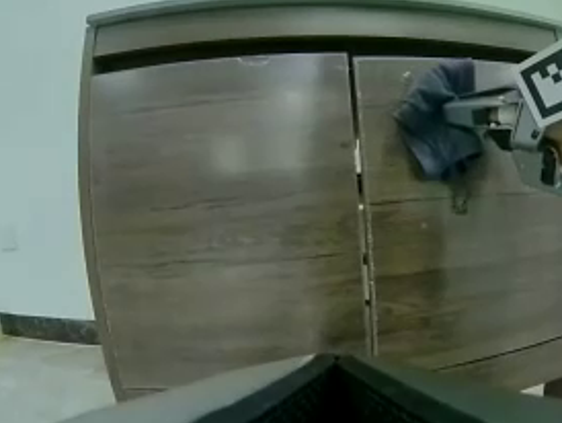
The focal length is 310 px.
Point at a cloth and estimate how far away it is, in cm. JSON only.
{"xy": [444, 148], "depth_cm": 37.6}
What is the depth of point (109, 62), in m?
0.35
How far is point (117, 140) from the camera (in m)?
0.35
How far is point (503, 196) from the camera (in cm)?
40.5
